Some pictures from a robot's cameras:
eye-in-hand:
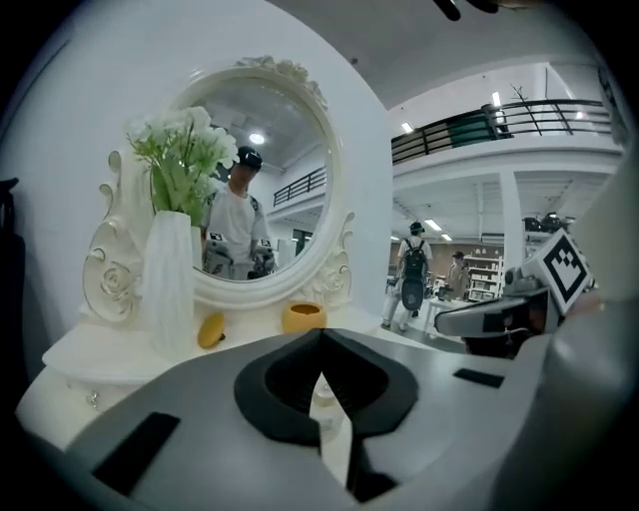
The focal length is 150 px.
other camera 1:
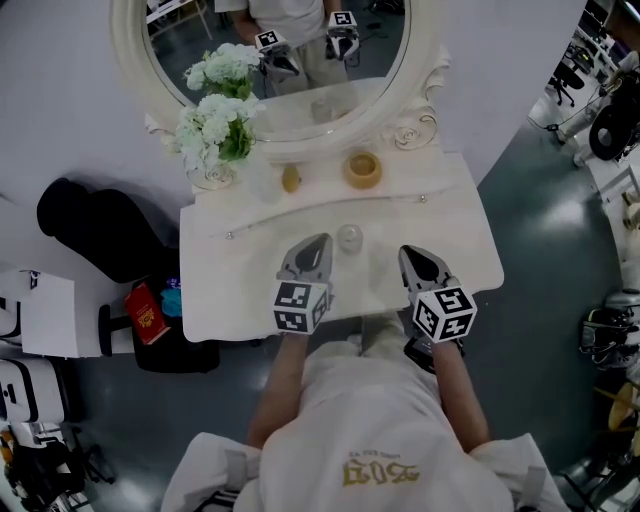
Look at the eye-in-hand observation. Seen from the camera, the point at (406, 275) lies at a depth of 213 cm.
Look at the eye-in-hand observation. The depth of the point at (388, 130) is 74 cm.
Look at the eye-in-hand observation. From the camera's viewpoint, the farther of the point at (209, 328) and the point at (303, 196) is the point at (303, 196).
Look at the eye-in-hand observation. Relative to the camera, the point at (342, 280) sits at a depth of 46 cm.
